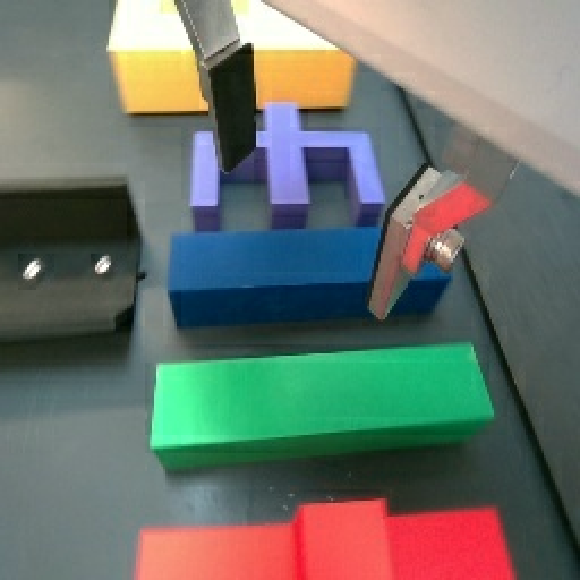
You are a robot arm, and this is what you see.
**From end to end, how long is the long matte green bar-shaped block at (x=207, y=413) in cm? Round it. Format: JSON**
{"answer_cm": 20}

